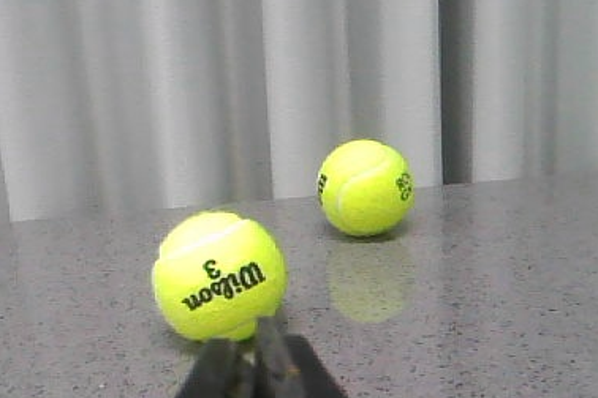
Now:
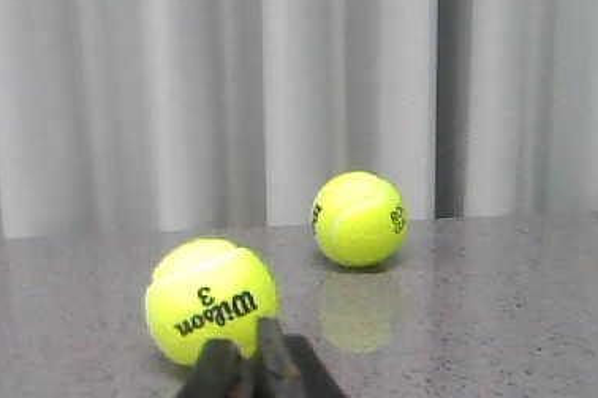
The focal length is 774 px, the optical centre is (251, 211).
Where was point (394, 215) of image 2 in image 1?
[401, 182]
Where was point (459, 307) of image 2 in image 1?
[469, 271]
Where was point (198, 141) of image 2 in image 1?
[201, 117]
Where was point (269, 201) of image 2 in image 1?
[275, 174]
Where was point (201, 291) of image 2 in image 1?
[207, 264]
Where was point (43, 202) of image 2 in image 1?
[48, 185]
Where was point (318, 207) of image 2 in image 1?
[324, 177]
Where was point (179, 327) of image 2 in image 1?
[187, 302]
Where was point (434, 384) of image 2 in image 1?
[446, 349]
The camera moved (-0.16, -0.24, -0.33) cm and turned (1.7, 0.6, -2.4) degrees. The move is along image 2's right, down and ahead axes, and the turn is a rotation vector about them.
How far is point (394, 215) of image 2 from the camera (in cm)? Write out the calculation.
In image 1: (401, 182)
Lens distortion: small
With the camera's turn undone = (401, 182) rotated by (-1.7, -0.6, 2.4) degrees = (393, 211)
Parallax in y = 211 - 215 = -4 px, too small to triangulate
Depth: about 53.6 cm
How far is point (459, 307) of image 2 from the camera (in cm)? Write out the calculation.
In image 1: (469, 271)
Lens distortion: small
With the camera's turn undone = (469, 271) rotated by (-1.7, -0.6, 2.4) degrees = (458, 303)
Parallax in y = 303 - 307 = -4 px, too small to triangulate
Depth: about 47.4 cm
